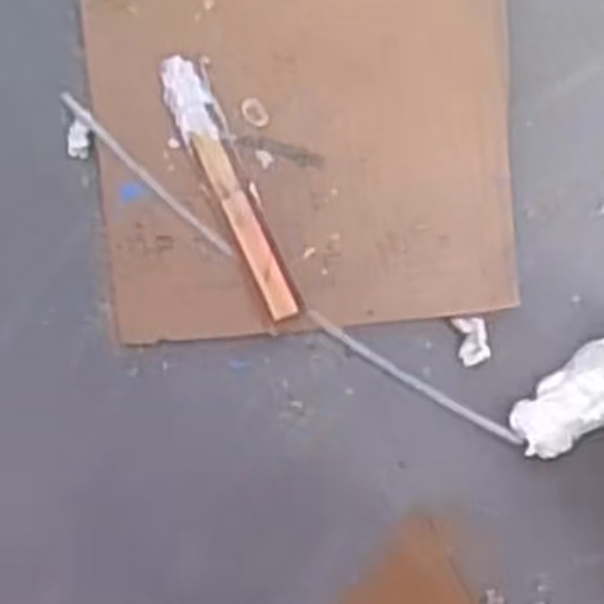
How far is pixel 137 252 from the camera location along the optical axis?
53.5 centimetres

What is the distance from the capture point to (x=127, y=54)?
524 millimetres

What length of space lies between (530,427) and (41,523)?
250 millimetres

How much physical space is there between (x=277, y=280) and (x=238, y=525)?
12.6 cm

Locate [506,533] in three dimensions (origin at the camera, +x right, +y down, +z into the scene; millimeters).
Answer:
(100, 113, 542)

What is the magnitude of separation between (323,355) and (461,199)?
0.320 feet

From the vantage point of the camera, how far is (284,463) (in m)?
0.546

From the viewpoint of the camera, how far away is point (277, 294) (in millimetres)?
519

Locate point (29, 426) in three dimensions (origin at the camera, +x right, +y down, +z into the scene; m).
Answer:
(-0.136, 0.062, 0.559)

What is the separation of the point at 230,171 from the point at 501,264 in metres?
0.132

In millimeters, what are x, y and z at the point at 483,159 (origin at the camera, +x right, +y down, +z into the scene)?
(83, -65, 519)

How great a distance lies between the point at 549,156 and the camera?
524 mm

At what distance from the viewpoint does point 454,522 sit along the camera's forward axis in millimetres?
543

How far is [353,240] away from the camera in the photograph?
1.731 feet

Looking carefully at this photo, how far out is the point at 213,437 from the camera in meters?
0.545

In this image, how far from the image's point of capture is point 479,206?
52.0 centimetres

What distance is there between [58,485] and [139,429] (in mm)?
54

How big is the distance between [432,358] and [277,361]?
74 mm
